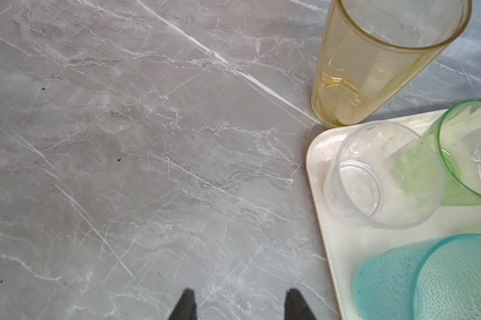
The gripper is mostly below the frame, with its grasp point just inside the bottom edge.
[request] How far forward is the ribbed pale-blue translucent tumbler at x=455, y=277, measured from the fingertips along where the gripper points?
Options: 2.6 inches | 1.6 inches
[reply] 1.6 inches
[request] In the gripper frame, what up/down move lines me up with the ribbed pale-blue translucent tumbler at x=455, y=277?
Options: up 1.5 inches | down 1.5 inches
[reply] down 1.5 inches
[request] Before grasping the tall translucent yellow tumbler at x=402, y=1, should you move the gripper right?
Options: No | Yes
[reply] Yes
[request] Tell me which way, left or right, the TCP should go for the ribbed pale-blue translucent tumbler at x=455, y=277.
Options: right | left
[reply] right
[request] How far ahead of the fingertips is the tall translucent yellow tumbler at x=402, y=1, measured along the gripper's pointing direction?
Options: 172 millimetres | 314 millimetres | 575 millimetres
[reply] 172 millimetres
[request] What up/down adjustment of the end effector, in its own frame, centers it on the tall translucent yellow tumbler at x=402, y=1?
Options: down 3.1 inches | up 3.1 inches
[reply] up 3.1 inches
